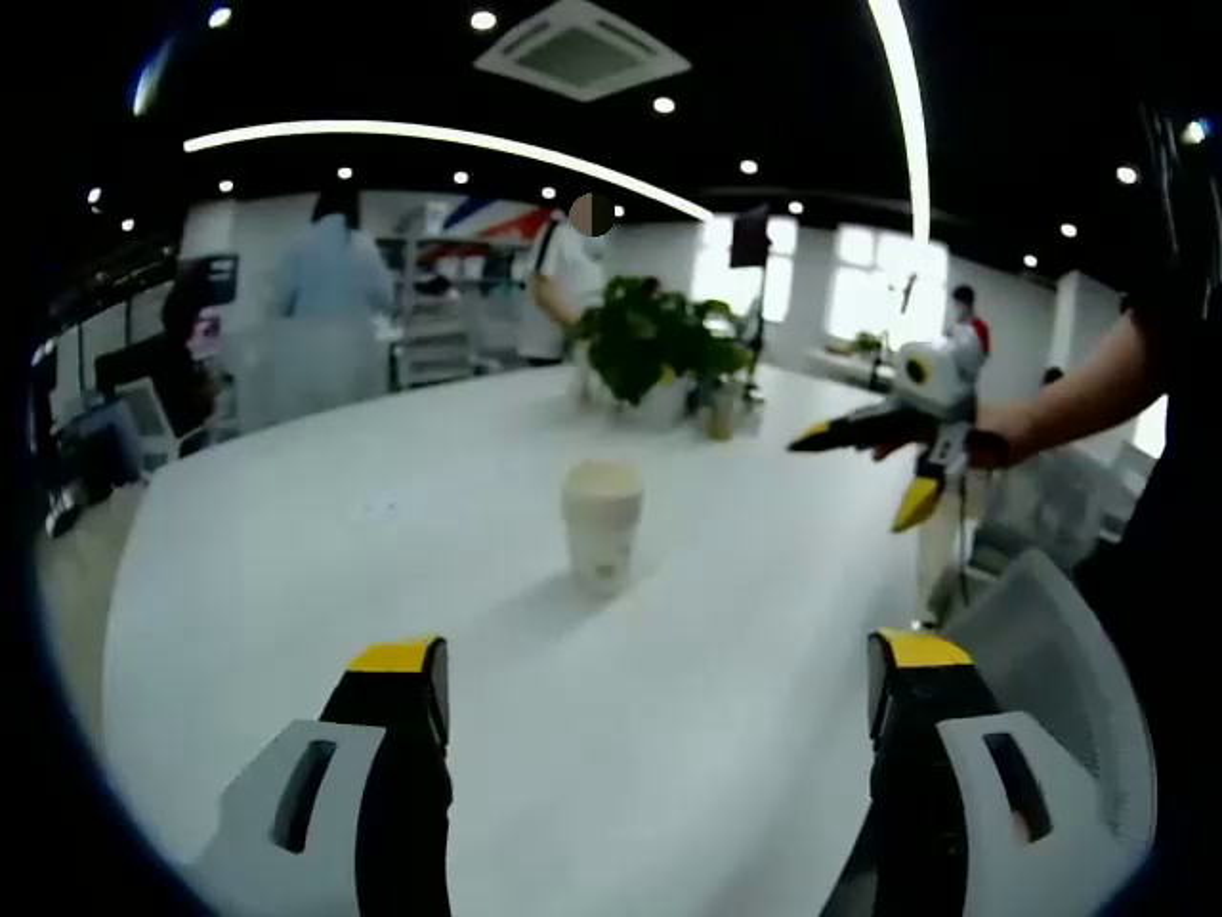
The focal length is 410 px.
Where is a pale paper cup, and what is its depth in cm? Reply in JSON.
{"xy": [600, 520], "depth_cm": 32.7}
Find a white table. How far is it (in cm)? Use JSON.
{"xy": [384, 572], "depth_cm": 34.3}
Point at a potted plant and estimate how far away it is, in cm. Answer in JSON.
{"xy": [661, 344], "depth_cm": 72.5}
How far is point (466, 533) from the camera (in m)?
0.428
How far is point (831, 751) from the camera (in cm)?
21.7
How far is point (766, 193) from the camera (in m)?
4.169
